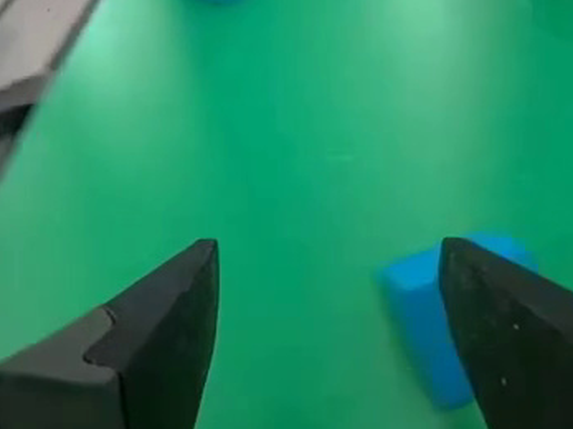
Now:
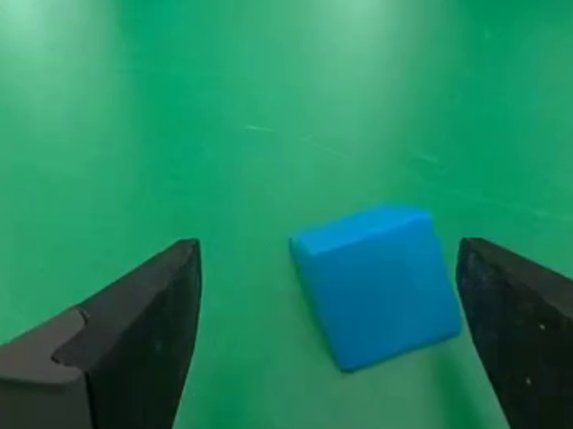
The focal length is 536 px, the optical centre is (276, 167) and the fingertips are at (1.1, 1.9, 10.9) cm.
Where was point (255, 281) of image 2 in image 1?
[349, 316]
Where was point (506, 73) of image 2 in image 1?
out of view
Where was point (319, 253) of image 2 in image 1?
[410, 286]
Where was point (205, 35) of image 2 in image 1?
[281, 65]
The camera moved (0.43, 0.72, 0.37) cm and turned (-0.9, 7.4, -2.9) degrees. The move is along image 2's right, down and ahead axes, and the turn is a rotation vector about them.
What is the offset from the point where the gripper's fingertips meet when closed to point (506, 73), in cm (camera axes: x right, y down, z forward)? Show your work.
Same point in image 1: out of view, so can't triangulate
Depth ≈ 18.6 cm
Right of the camera = (x - centre x) × depth / focal length = (506 - 276) × 18.6 / 536 = 8.0 cm
Down from the camera = (y - centre y) × depth / focal length = (73 - 167) × 18.6 / 536 = -3.3 cm
Offset = (right, down, depth) - fingertips = (8.0, -3.3, 18.6) - (1.1, 1.9, 10.9) = (6.9, -5.2, 7.7) cm
Between the fingers? no
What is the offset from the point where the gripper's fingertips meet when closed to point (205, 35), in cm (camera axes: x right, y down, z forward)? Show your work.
Same point in image 1: (281, 65)
Lens distortion: small
With the camera's turn undone = (281, 65) rotated by (0.9, -7.4, 2.9) degrees = (217, 54)
Shift in y = 54 - 35 = 19 px
Pixels from centre = 54 - 167 = -113 px
Depth = (focal length × move down - pixels from centre × move ahead) / shift = (536 × 0.72 - (-113) × 0.37) / 19 = (385.92 - (-41.81)) / 19 = 427.73 / 19 = 22.5 cm
Right of the camera = (x - centre x) × depth / focal length = (205 - 276) × 22.5 / 536 = -3.0 cm
Down from the camera = (y - centre y) × depth / focal length = (35 - 167) × 22.5 / 536 = -5.5 cm
Offset = (right, down, depth) - fingertips = (-3.0, -5.5, 22.5) - (1.1, 1.9, 10.9) = (-4.1, -7.4, 11.6) cm
Between the fingers? no
